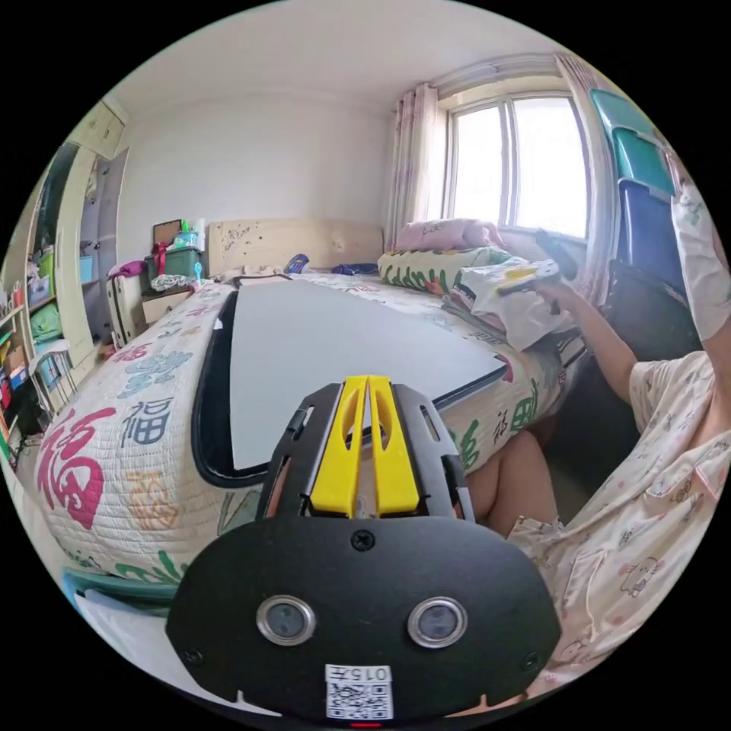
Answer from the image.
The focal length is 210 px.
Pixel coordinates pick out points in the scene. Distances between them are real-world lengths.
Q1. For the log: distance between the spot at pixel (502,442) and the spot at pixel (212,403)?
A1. 52.2 cm

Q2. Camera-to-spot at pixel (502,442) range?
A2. 39.9 cm

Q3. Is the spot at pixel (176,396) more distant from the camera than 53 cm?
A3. no

